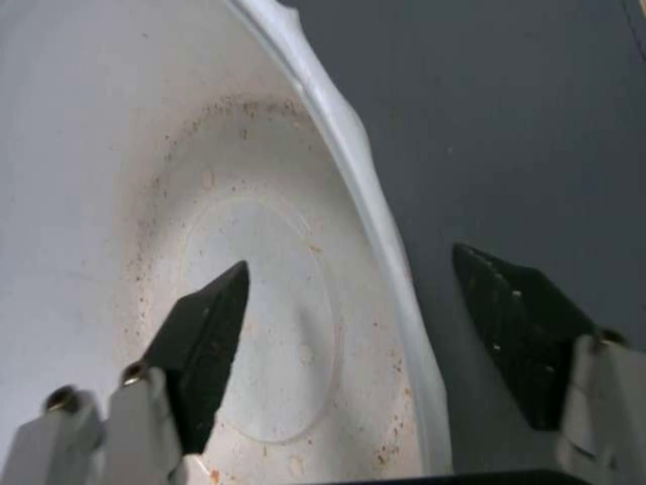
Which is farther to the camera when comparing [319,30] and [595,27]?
[319,30]

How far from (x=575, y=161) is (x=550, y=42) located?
3.8 cm

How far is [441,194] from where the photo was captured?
0.156m

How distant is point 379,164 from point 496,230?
59mm

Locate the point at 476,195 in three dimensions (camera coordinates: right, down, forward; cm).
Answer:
(7.0, -1.7, 15.1)

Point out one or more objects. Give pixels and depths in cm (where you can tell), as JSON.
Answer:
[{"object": "container", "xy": [101, 168]}, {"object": "mat", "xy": [525, 135], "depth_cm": 14.0}]

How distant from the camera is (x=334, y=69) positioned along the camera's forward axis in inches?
6.57

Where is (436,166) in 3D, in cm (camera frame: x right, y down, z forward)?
(5.3, -2.8, 15.5)

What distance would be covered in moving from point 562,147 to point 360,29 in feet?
0.322

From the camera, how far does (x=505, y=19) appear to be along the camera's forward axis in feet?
0.449

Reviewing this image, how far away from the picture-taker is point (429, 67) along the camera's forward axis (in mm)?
151

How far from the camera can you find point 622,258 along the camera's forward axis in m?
0.133

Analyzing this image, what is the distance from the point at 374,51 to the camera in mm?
159

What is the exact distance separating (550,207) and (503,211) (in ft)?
0.058

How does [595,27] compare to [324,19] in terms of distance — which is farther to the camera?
[324,19]

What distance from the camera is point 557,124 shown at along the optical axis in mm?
135

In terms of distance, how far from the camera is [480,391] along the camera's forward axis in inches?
6.36
